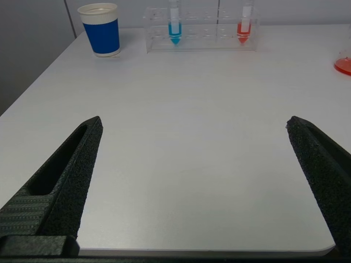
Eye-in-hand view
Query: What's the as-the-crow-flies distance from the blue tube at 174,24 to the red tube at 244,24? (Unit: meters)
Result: ~0.144 m.
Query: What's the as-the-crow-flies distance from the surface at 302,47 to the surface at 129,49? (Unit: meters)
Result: ~0.387 m.
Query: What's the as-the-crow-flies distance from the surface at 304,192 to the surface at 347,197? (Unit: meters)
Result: ~0.184 m.
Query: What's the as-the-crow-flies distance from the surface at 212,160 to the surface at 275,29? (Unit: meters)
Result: ~0.502 m.
